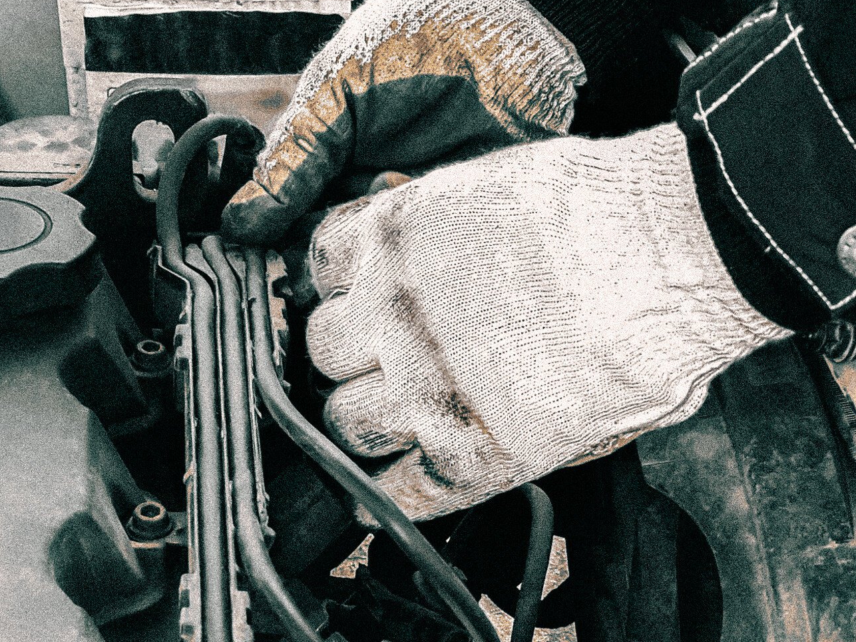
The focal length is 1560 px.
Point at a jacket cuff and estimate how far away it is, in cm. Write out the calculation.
Pixel: (789, 174)
Edges: (729, 34), (846, 310)
Size in pixels = sqrt((846 - 729)**2 + (310 - 34)**2) = 300 px
Real size ~ 9.1 cm
Depth = focal length * real size / size in pixels = 1560 * 9.1 / 300 = 47.3 cm
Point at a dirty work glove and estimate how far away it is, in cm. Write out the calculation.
Pixel: (523, 314)
Edges: (327, 403), (711, 244)
Size in pixels = sqrt((711 - 327)**2 + (403 - 244)**2) = 416 px
Real size ~ 14.1 cm
Depth = focal length * real size / size in pixels = 1560 * 14.1 / 416 = 52.9 cm
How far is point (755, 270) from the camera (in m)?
0.493
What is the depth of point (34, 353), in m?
0.545
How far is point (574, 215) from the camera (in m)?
0.529
